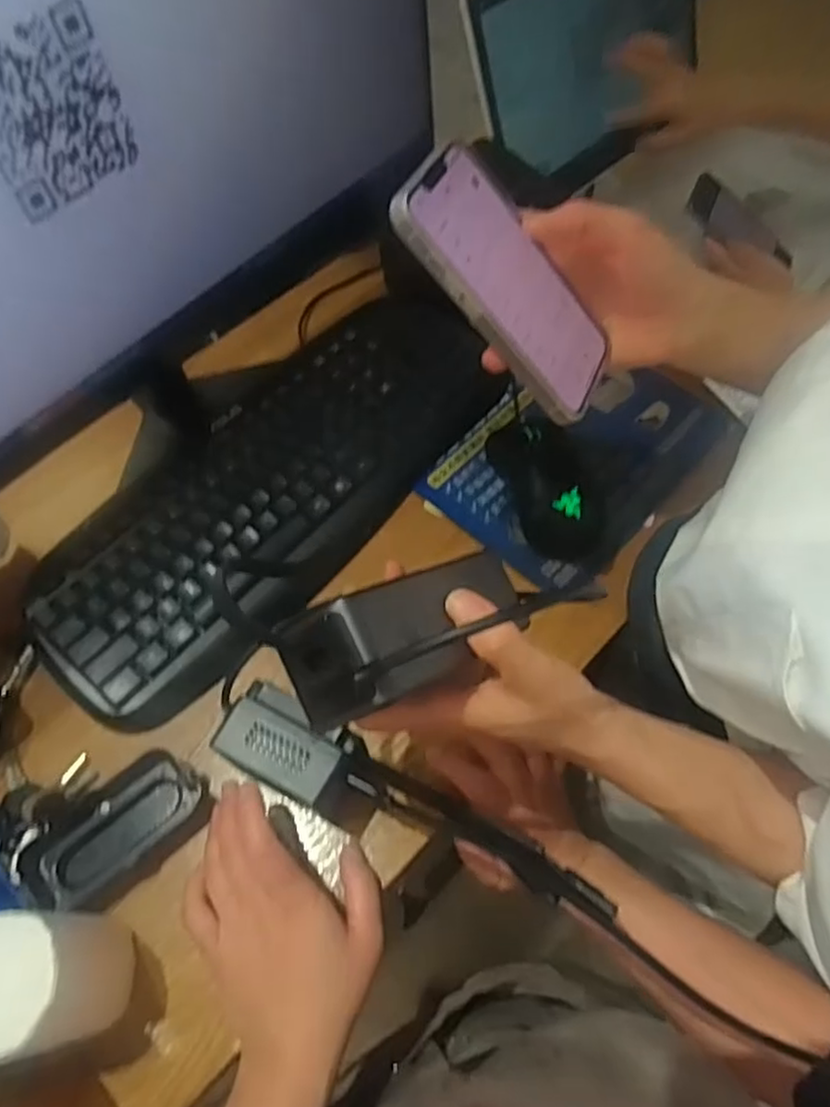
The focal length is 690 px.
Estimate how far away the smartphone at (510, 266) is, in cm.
36.2
